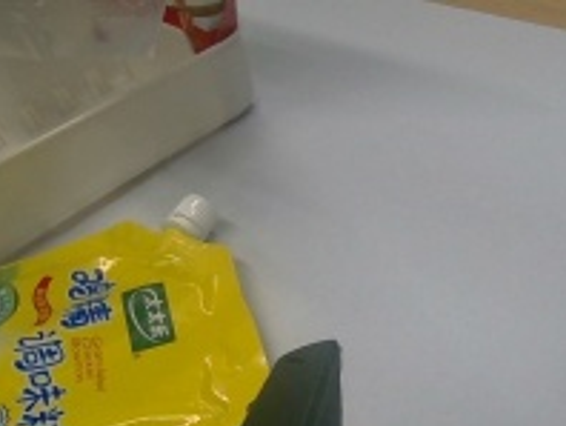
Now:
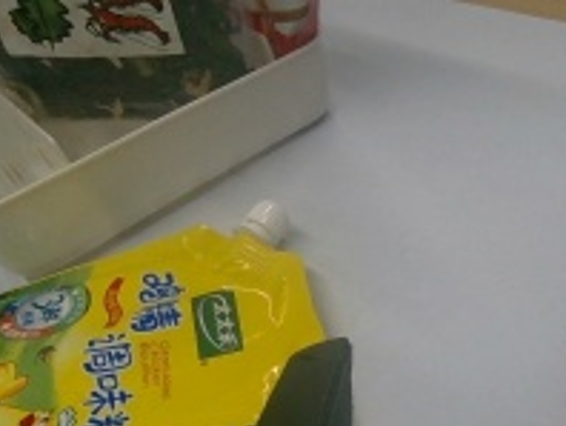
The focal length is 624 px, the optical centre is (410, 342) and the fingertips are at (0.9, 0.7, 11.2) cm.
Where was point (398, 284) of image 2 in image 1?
[326, 271]
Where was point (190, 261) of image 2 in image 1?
[118, 257]
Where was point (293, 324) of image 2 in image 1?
[223, 314]
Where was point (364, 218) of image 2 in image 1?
[291, 209]
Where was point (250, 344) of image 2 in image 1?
[182, 335]
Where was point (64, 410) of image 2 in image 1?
out of view
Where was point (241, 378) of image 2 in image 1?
[175, 368]
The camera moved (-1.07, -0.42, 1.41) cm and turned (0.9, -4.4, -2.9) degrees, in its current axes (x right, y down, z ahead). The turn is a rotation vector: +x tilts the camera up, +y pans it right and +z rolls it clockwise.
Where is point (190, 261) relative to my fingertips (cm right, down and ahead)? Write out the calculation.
In image 1: (118, 257)
Lens distortion: small
With the camera's turn undone = (118, 257) rotated by (-0.9, 4.4, 2.9) degrees = (179, 257)
Disparity in x = 179 - 190 = -11 px
Pixels from centre = 179 - 410 = -231 px
Depth = (focal length * move right - pixels from centre * move ahead) / disparity = (624 * (-1.07) - (-231) * 1.41) / (-11) = (-667.68 - (-325.71)) / (-11) = -341.97 / (-11) = 31.1 cm
Right of the camera = (x - centre x) * depth / focal length = (190 - 410) * 31.1 / 624 = -11.0 cm
Down from the camera = (y - centre y) * depth / focal length = (261 - 342) * 31.1 / 624 = -4.0 cm
Offset = (right, down, depth) - fingertips = (-11.0, -4.0, 31.1) - (0.9, 0.7, 11.2) = (-11.9, -4.7, 19.9) cm
Would closing now pinch that exact spot? no
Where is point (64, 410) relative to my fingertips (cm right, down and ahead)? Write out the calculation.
In image 1: out of view, so can't triangulate
Estimated depth: about 24.6 cm
Right of the camera: about -13.8 cm
Down from the camera: about 2.7 cm
Offset = (right, down, depth) - fingertips = (-13.8, 2.7, 24.6) - (0.9, 0.7, 11.2) = (-14.7, 2.0, 13.4) cm
Would closing now pinch that exact spot? no
